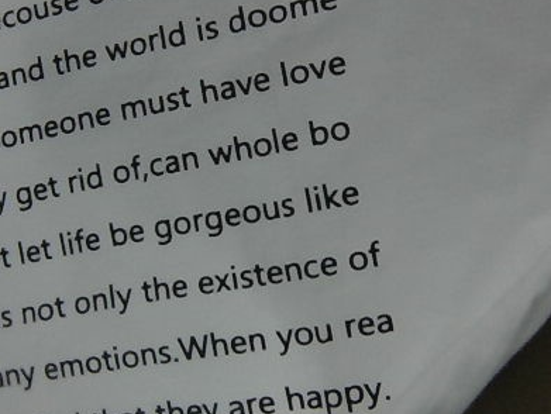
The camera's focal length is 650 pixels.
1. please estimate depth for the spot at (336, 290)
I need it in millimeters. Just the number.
220
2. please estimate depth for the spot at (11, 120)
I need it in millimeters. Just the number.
241
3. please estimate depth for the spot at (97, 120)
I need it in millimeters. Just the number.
234
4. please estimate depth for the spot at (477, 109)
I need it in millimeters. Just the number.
206
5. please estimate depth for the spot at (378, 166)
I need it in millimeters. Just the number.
214
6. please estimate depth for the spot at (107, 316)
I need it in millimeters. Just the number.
237
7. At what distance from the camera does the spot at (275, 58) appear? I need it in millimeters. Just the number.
219
